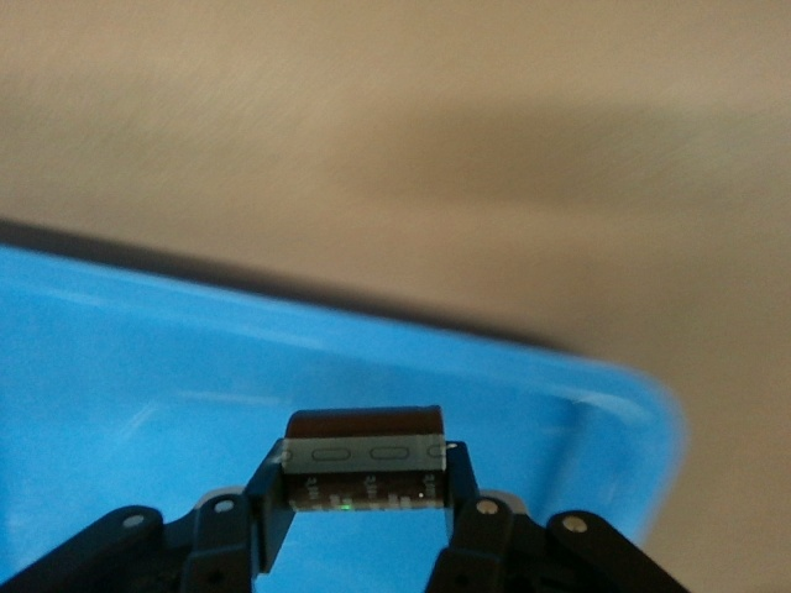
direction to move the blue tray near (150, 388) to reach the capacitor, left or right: right
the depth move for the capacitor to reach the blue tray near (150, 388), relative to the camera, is farther
